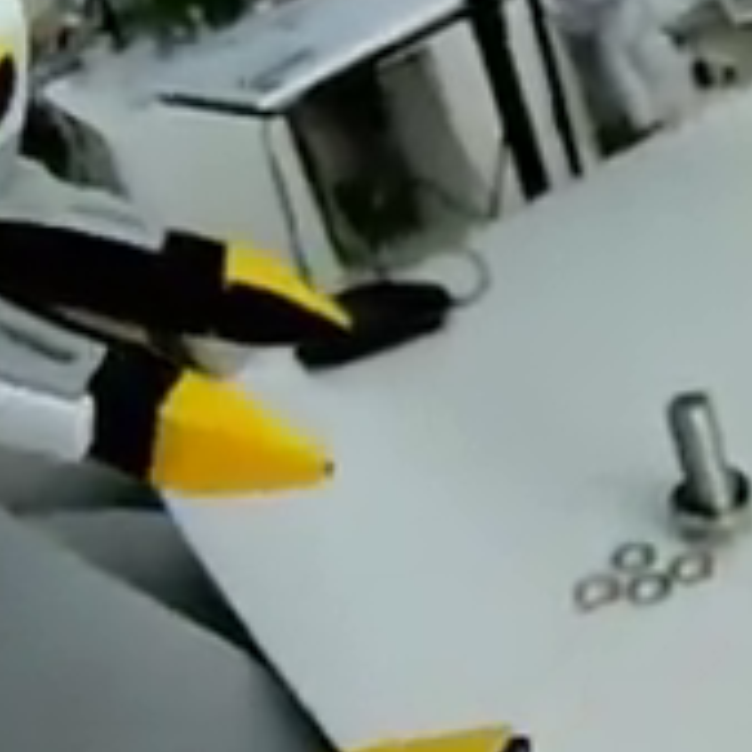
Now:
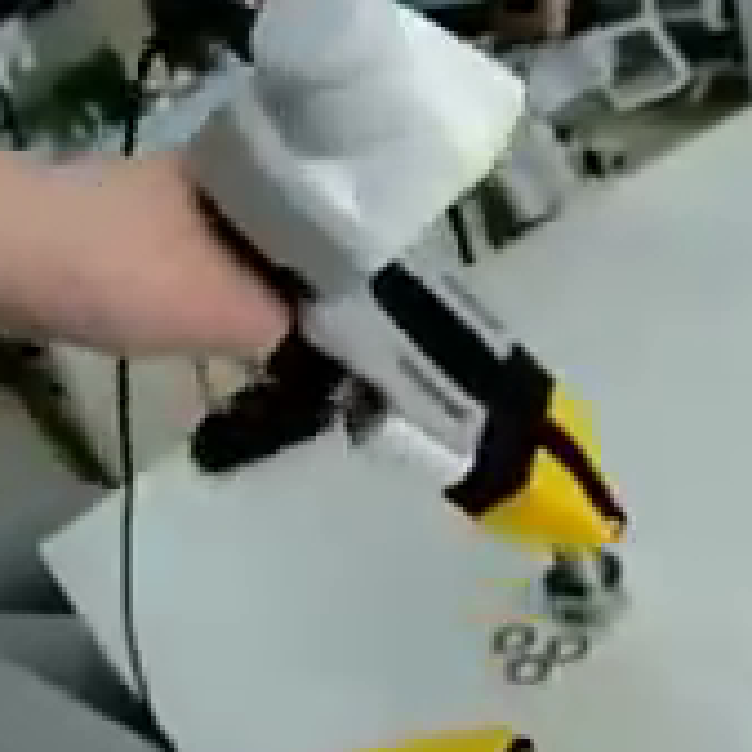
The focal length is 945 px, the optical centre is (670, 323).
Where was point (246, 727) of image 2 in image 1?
[344, 639]
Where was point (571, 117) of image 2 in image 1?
[688, 27]
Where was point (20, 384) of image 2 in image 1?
hidden
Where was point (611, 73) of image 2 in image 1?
out of view
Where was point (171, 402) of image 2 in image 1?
hidden
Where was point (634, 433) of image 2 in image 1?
out of view
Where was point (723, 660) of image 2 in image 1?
out of view
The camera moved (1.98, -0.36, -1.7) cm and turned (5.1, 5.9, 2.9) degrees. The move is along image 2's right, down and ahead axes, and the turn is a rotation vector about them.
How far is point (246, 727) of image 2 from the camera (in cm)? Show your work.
Match in image 1: (344, 639)
Lens distortion: too large to triangulate
Estimated depth ≈ 37.2 cm
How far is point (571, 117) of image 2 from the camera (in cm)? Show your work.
Match in image 1: (688, 27)
Lens distortion: too large to triangulate
Estimated depth ≈ 254.6 cm
